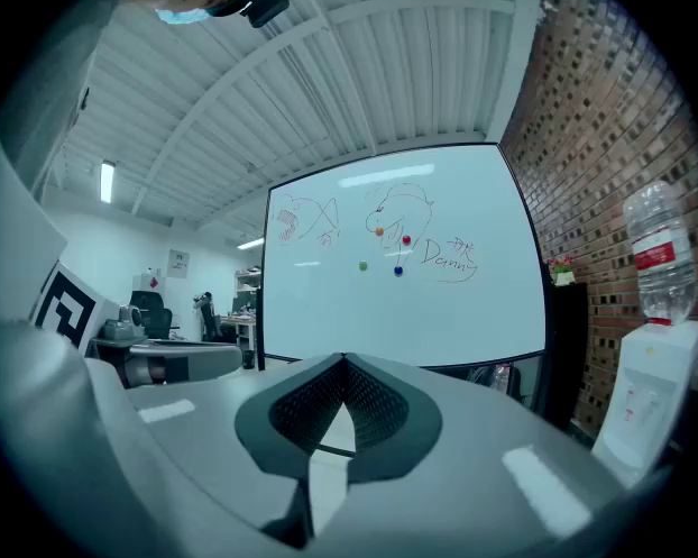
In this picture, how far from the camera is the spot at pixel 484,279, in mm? 501 millimeters.
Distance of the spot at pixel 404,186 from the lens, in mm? 619 millimeters.
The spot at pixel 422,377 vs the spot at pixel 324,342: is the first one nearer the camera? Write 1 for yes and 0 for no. 1
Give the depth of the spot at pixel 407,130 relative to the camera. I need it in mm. 1649 millimeters.
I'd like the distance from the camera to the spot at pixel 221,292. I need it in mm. 3378 millimeters.
